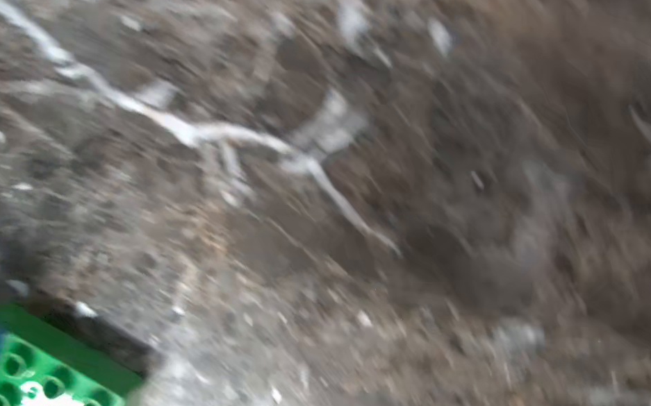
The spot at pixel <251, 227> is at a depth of 178 mm.
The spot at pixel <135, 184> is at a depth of 181 mm.
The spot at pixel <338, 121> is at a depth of 177 mm.
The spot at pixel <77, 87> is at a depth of 183 mm.
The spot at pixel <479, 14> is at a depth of 175 mm.
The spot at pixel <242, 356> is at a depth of 177 mm.
